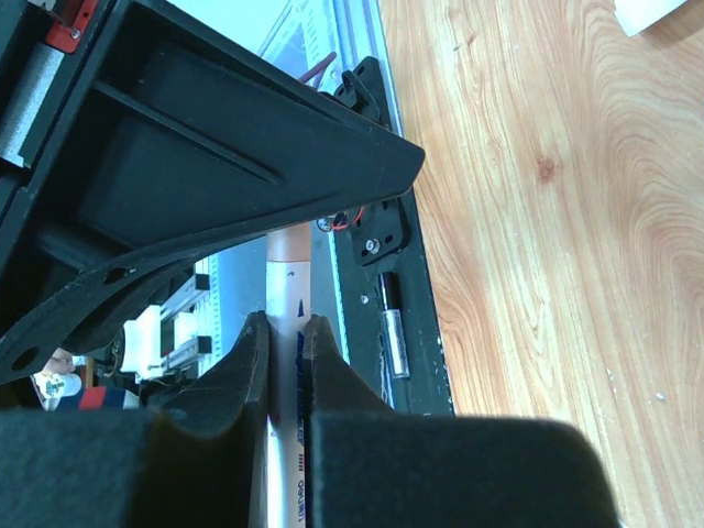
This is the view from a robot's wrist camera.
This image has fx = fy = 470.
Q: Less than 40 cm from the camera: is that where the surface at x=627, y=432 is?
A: Yes.
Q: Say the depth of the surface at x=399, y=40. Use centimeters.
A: 44.0 cm or so.
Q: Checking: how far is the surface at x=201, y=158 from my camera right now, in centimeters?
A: Estimated at 11.6 cm.
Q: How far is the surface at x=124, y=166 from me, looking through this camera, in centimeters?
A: About 11.4 cm from the camera.
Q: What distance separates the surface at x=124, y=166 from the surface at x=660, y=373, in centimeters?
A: It's about 26.4 cm.
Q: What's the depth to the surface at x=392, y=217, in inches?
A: Approximately 16.5 in.
